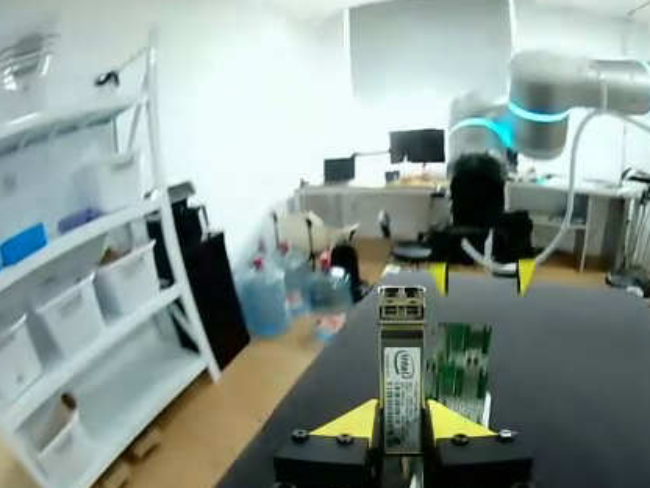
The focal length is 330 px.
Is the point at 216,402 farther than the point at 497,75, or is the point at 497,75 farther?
the point at 497,75

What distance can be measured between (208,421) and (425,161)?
2.519m

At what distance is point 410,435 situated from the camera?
3.65 inches

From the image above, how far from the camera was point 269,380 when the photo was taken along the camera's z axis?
161.7 centimetres

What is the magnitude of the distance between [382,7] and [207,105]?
79.18 inches

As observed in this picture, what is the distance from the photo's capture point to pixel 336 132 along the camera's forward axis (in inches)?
131.43

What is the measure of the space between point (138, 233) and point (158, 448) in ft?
3.654

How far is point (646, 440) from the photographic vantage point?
0.690ft

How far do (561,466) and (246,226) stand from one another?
2465 mm

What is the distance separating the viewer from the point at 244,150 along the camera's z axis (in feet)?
7.958

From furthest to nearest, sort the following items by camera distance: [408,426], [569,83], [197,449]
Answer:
[197,449]
[569,83]
[408,426]

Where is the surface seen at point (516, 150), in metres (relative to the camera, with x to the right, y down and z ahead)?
(0.292, -0.157, 0.442)

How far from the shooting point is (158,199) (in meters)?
1.356

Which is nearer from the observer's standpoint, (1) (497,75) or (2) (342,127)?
(1) (497,75)

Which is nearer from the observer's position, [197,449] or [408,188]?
[197,449]

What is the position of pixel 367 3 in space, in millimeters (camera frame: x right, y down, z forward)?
(263, -2463, 2698)

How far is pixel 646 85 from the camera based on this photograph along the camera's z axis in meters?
0.261

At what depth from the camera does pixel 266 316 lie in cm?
199.6

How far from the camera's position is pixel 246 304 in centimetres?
200.5

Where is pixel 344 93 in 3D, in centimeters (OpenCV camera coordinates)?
(13.2, -156.5, 316.9)

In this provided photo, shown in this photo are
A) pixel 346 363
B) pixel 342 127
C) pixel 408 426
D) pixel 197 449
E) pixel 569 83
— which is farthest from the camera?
pixel 342 127

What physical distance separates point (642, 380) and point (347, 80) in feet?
11.177

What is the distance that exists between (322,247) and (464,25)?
2.366 m
